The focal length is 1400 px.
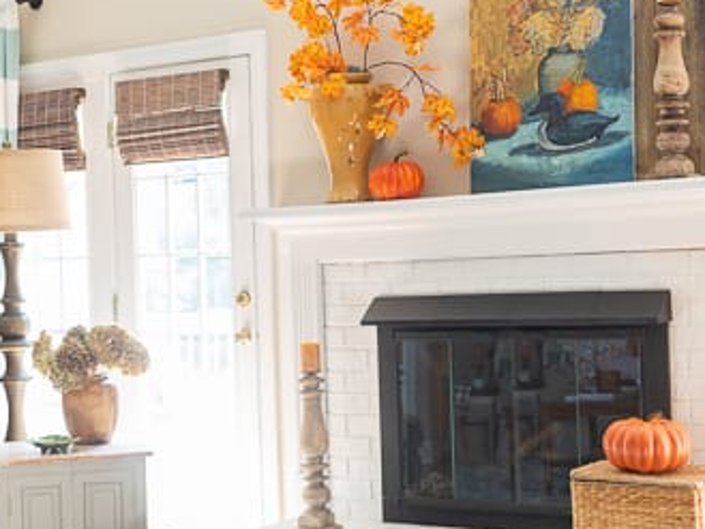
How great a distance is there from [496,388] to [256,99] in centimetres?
148

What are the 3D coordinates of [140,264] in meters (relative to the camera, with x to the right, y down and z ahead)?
(-0.86, 0.00, 5.65)

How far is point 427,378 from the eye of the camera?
4.74 metres

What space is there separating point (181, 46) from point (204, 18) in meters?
0.14

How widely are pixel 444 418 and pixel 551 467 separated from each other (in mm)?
411

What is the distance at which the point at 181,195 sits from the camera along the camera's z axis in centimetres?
555

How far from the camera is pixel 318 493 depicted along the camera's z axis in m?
4.63

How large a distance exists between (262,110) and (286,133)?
5.0 inches

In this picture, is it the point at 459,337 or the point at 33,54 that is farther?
the point at 33,54

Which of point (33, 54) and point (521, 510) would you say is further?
point (33, 54)

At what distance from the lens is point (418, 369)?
15.6 feet

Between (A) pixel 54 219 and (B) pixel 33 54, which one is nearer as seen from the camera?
(A) pixel 54 219

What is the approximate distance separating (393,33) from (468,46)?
0.94 ft

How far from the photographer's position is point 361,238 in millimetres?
4852

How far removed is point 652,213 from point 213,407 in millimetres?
1991

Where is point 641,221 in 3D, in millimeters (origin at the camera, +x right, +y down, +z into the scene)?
(891, -132, 4307)

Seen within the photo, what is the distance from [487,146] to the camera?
15.1 feet

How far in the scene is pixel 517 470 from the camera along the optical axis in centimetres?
453

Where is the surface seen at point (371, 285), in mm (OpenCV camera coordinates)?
(67, 75, 4871)

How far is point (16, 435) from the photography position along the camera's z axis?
506cm

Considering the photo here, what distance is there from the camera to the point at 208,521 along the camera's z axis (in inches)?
214
